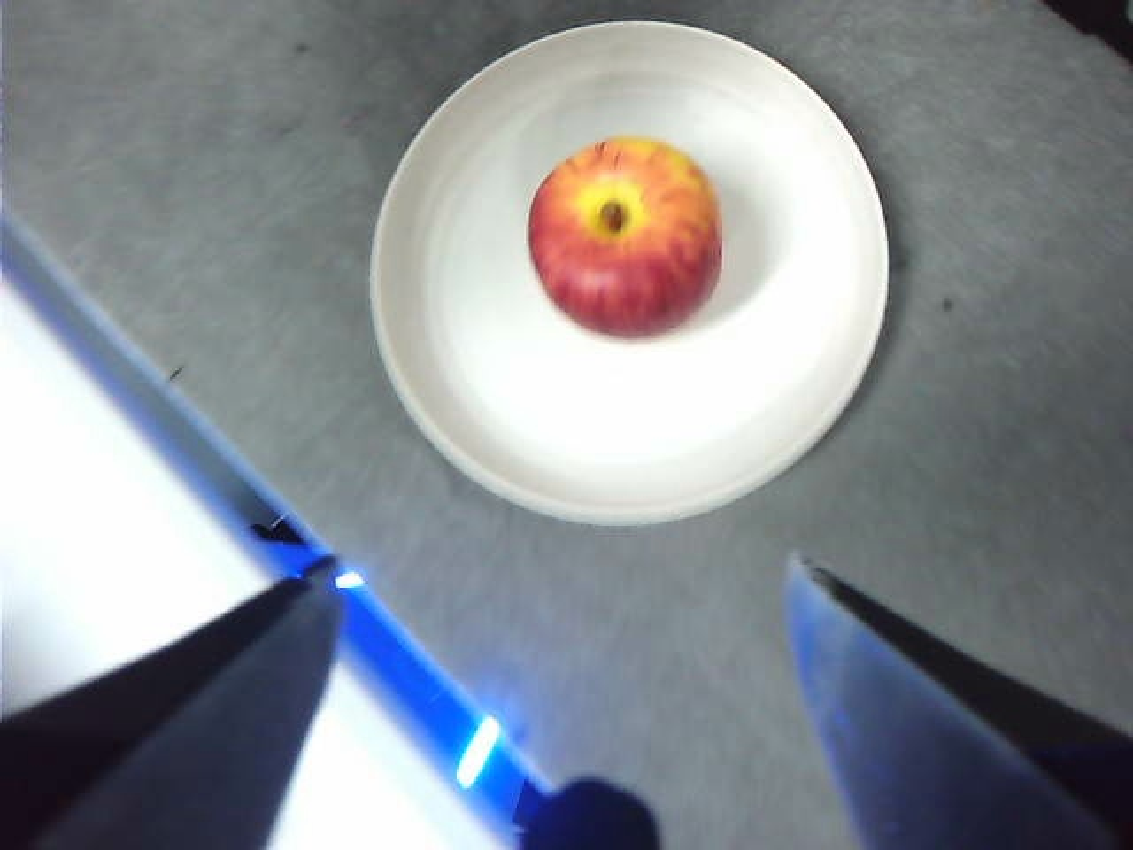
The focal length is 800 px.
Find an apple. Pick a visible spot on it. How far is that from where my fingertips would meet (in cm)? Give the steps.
Where the fingertips would meet: pixel (580, 576), depth ≈ 13.4 cm
Apple: pixel (622, 238), depth ≈ 26.9 cm
Ahead = object depth − fingertip depth = 26.9 − 13.4 = 13.5 cm
Right of the fingertips ≈ 1.4 cm
Down from the fingertips ≈ -8.8 cm
Total distance = √(ahead² + right² + down²) = √(13.5² + 1.4² + (-8.8)²) = 16.2 cm
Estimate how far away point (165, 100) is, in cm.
36.5
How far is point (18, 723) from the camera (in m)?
0.070
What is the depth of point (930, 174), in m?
0.324
